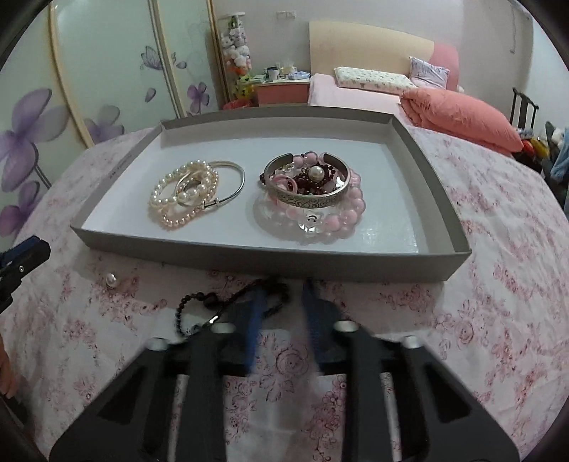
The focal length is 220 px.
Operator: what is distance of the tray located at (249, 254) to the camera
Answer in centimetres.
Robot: approximately 11.2 cm
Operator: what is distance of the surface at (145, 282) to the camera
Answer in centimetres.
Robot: approximately 13.7 cm
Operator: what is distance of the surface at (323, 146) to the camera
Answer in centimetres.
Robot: approximately 22.9 cm
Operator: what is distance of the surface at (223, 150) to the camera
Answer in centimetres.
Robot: approximately 24.1 cm
